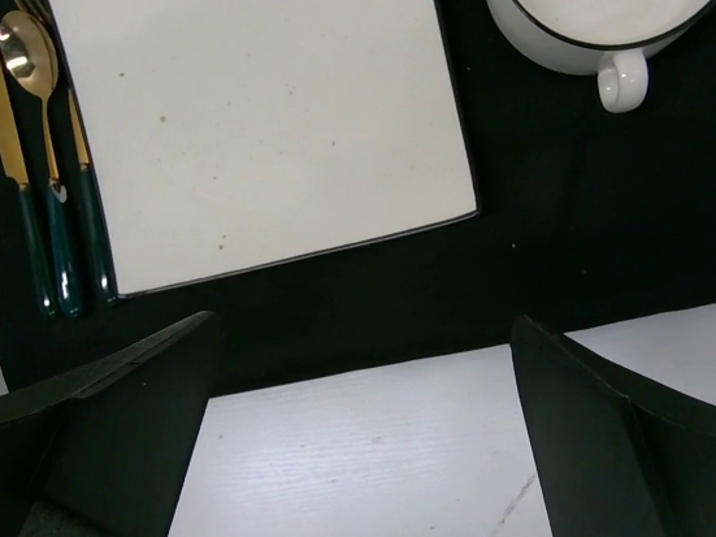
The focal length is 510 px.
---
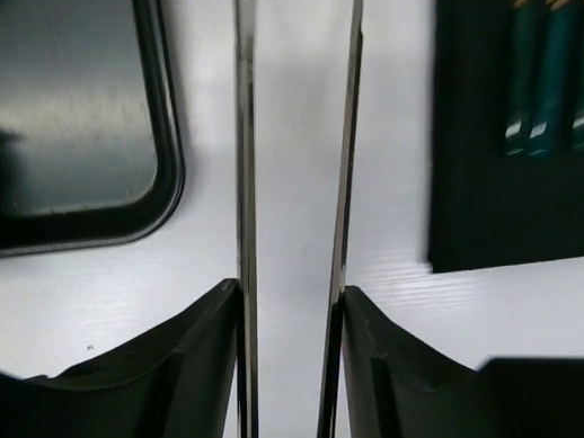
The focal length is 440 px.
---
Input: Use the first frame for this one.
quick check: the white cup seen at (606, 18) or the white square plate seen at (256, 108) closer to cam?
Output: white cup
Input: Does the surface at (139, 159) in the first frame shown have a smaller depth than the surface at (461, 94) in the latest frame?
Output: no
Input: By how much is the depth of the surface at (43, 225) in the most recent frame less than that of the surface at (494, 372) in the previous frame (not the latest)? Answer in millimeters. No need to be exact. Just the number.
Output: 58
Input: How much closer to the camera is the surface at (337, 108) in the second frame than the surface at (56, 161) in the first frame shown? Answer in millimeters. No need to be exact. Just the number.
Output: 75
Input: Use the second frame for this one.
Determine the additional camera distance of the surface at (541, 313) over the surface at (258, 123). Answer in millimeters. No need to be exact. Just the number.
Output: 55
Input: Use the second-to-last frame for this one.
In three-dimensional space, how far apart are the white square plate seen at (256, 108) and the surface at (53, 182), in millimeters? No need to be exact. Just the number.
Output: 137
